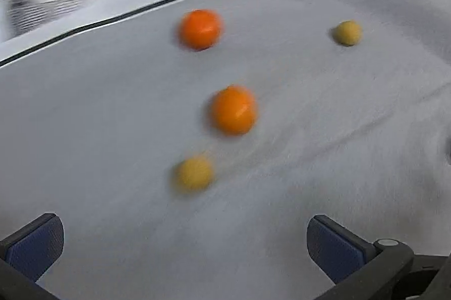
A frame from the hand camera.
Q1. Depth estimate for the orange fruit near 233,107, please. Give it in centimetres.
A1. 29.7 centimetres

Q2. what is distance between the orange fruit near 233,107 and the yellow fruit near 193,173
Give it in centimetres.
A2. 6.1 centimetres

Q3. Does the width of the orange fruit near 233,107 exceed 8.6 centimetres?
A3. no

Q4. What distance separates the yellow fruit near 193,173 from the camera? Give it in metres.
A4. 0.281 metres

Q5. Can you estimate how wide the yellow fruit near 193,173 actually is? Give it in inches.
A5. 1.1 inches

